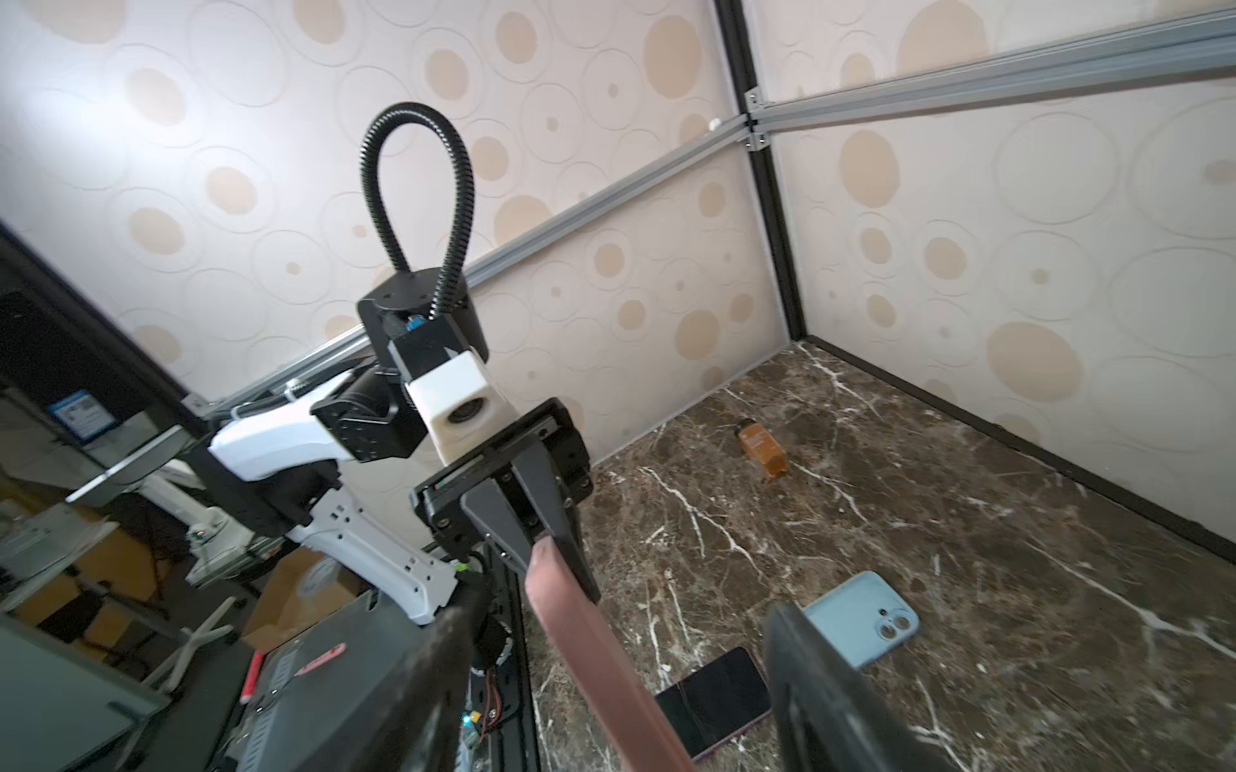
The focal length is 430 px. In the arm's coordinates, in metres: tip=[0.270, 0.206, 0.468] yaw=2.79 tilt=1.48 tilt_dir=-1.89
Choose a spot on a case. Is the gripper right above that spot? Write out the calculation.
Case: pixel (588, 654)
Where the gripper would land: (645, 676)
Error right in the image ≈ -0.011 m
Error up in the image ≈ 0.001 m
Image right, in the arm's axes = (cos(yaw), sin(yaw)) = (cos(2.79), sin(2.79)) = (-0.939, 0.344)
Image up, in the arm's axes = (-sin(yaw), cos(yaw)) = (-0.344, -0.939)
Move = error right × image right + error up × image up = -0.011 × (-0.939, 0.344) + 0.001 × (-0.344, -0.939) = (0.010, -0.005) m
Goal = tip + move = (0.270, 0.206) + (0.010, -0.005) = (0.280, 0.201) m
Distance to move = √(0.010² + (-0.005)²) = 0.011 m
Lined up (within 0.02 m)? 0.011 < 0.02, so yes
